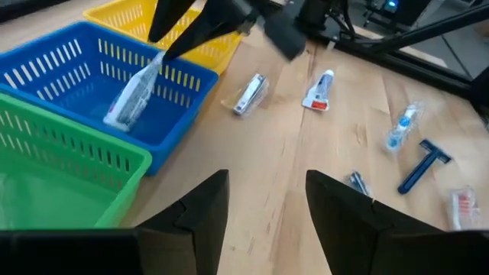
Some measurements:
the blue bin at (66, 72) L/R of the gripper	left
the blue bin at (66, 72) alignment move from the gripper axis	0.189 m left, then 0.035 m up
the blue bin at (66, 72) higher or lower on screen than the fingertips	higher
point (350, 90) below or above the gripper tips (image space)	above
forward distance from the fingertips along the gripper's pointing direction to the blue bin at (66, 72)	0.154 m
